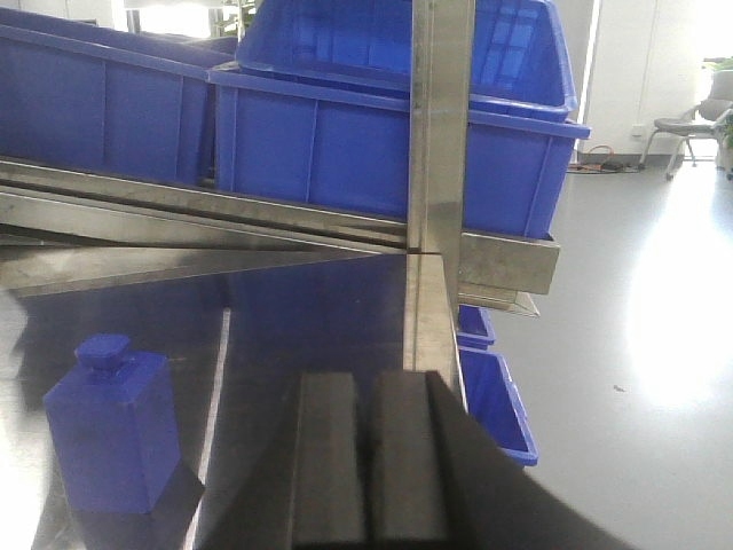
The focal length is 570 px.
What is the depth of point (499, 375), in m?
1.212
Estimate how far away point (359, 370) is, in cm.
43.2
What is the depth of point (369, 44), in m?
0.968
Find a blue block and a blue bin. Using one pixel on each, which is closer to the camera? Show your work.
Blue block: at (110, 415), depth ≈ 27.6 cm
Blue bin: at (493, 394), depth ≈ 122.3 cm
Depths: 27.6 < 122.3
Answer: blue block
